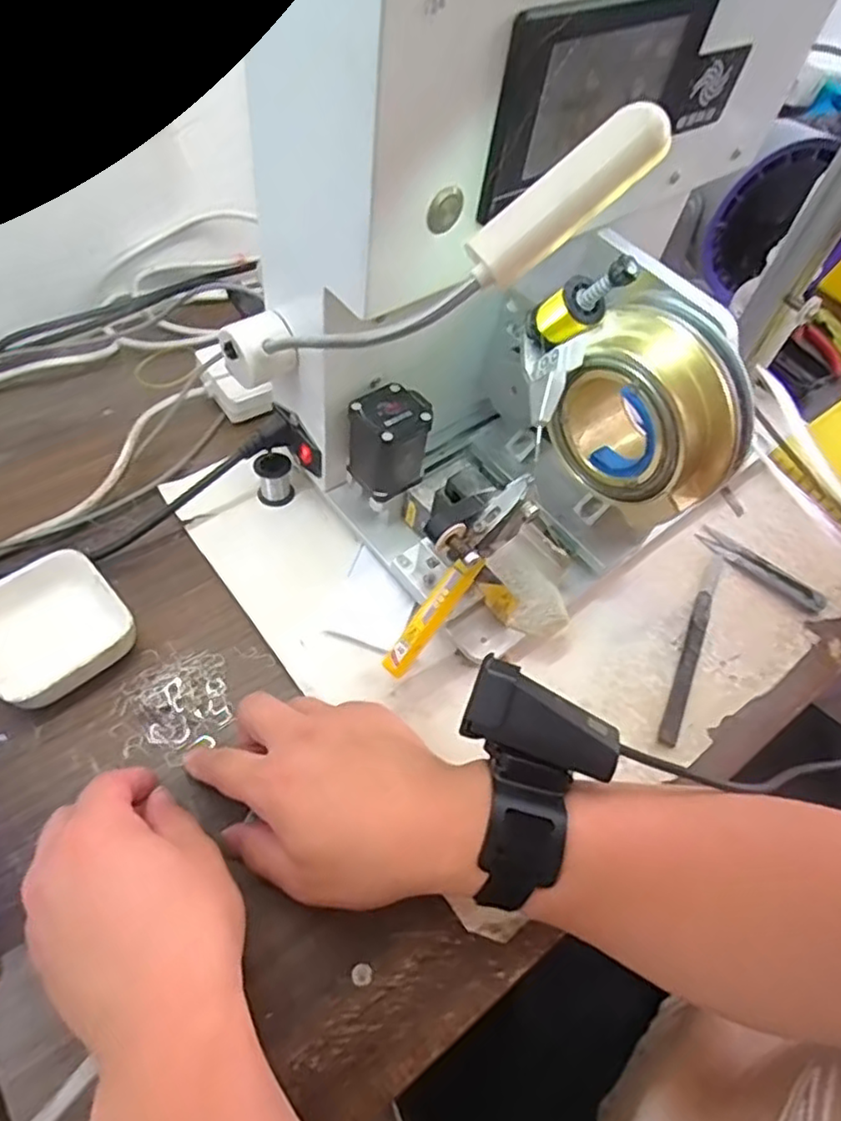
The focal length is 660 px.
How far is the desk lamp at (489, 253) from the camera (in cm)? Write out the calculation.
Opposite edges: (235, 379), (670, 138)
True size across the view: about 23.9 cm
Apparent size = sqrt((670 - 235)^2 + (379 - 138)^2) = 497 px
Depth = focal length * true size / apparent size = 660 * 23.9 / 497 = 31.7 cm
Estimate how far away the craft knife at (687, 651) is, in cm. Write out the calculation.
Opposite edges: (715, 554), (664, 748)
True size across the view: about 14.5 cm
Apparent size = sqrt((715 - 664)^2 + (748 - 554)^2) = 201 px
Depth = focal length * true size / apparent size = 660 * 14.5 / 201 = 47.6 cm
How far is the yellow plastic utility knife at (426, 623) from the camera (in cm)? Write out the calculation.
Opposite edges: (476, 555), (388, 673)
True size across the view: about 8.6 cm
Apparent size = sqrt((476 - 388)^2 + (673 - 555)^2) = 147 px
Depth = focal length * true size / apparent size = 660 * 8.6 / 147 = 38.6 cm
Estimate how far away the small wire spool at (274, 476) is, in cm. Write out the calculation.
Opposite edges: (273, 451), (273, 507)
True size across the view: about 4.2 cm
Apparent size = 507 - 451 = 56 px
Depth = focal length * true size / apparent size = 660 * 4.2 / 56 = 49.5 cm
